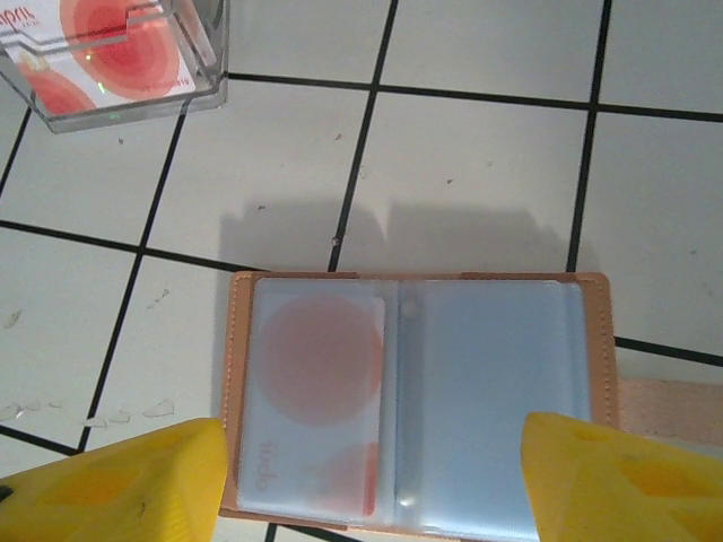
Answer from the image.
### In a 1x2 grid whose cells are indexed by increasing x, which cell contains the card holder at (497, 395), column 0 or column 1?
Column 1.

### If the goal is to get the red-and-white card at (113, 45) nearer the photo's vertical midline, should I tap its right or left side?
Left.

